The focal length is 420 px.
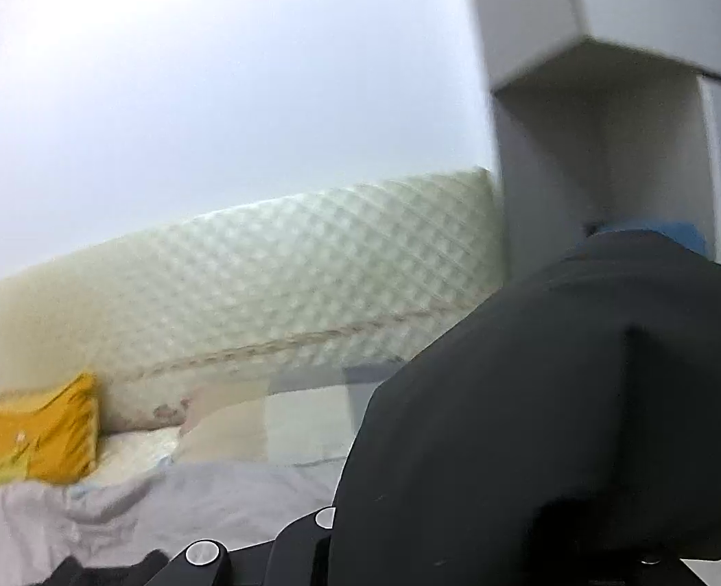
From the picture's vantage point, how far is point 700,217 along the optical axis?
738 millimetres

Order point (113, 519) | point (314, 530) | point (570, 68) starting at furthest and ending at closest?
1. point (570, 68)
2. point (113, 519)
3. point (314, 530)

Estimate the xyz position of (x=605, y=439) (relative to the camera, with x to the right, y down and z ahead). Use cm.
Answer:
(3.7, 2.2, 5.4)

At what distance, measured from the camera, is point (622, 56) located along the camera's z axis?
65.6 cm

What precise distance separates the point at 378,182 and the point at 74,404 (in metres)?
0.970

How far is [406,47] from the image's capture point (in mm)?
1046

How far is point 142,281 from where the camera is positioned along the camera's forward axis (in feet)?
3.308

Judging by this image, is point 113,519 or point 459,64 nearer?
point 113,519

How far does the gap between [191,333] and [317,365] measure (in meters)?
0.340

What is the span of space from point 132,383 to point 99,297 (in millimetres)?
247

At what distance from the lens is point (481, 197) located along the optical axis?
1.042 meters

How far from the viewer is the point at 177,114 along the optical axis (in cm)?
102.4

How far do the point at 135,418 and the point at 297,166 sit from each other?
810 mm

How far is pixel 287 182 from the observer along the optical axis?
42.16 inches

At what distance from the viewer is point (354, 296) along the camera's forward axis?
102.9cm

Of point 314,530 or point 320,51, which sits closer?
point 314,530

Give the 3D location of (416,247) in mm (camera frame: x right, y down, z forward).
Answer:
(135, -113, 1028)
